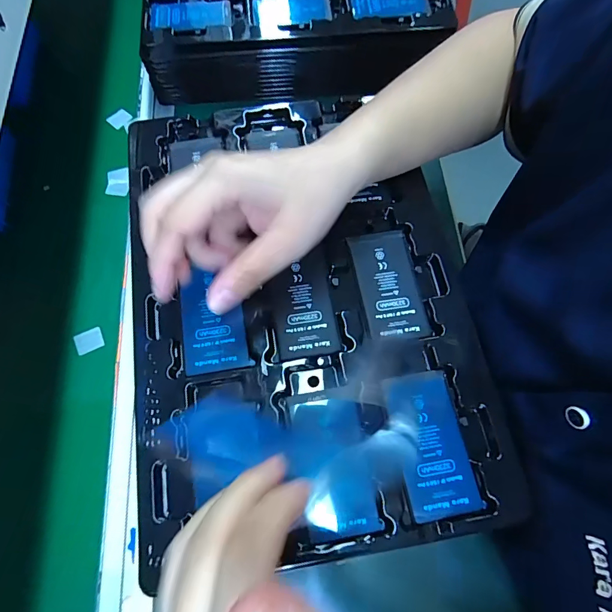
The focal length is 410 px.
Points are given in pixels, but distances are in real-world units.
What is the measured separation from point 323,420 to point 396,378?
0.055 metres

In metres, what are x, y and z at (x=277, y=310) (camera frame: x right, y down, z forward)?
(-0.020, 0.003, 0.285)

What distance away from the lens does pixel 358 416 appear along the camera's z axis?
0.261 meters

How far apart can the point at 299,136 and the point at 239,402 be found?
22.0 centimetres

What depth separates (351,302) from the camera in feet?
0.947

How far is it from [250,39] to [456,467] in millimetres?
442

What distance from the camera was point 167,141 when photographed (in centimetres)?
33.4

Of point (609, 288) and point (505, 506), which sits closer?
point (609, 288)

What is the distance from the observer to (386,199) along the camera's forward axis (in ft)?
1.054

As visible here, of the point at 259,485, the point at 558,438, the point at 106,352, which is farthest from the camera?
the point at 106,352

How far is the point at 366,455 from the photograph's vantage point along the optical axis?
25.4 cm

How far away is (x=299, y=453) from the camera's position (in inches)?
10.03

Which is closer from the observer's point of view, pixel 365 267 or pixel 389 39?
pixel 365 267

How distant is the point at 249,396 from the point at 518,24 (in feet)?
1.077

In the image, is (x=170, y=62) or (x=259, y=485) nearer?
(x=259, y=485)

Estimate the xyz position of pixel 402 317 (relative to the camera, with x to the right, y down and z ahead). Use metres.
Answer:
(0.067, 0.008, 0.285)

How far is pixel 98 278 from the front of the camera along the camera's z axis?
40.8 centimetres

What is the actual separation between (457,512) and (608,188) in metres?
0.195

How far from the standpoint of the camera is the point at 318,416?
262 millimetres

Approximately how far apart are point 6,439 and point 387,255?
1.583ft

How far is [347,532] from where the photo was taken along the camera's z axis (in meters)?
0.234

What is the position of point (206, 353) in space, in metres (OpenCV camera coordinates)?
(-0.067, 0.032, 0.274)

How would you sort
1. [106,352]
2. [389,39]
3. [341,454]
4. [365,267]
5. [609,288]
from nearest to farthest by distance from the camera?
[609,288]
[341,454]
[365,267]
[106,352]
[389,39]
